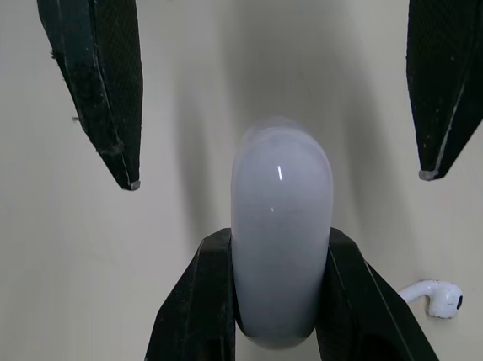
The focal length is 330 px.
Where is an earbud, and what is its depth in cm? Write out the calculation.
Position in the image: (432, 296)
Edges: (427, 312), (433, 279)
Apparent size = √((433 - 427)² + (312 - 279)²) = 34 px
Real size ≈ 1.6 cm
Depth = focal length × real size / apparent size = 330 × 1.6 / 34 = 15.5 cm
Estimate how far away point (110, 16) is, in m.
0.070
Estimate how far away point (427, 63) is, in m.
0.079
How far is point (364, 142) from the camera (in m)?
0.173
